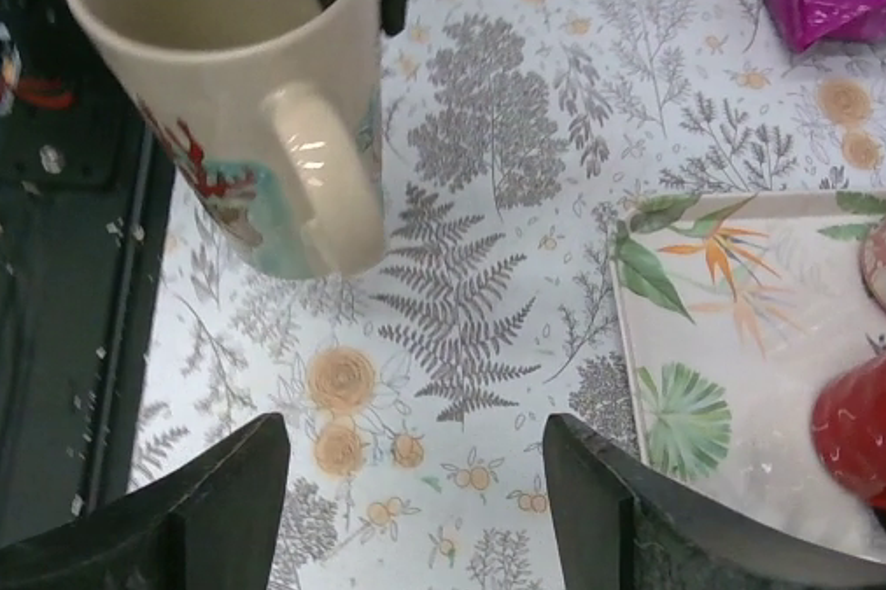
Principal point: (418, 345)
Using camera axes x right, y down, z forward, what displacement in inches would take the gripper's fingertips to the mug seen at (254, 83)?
(-1.7, -3.6, 1.6)

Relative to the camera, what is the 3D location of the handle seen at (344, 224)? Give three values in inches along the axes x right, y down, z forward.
(-0.8, -1.3, 7.6)

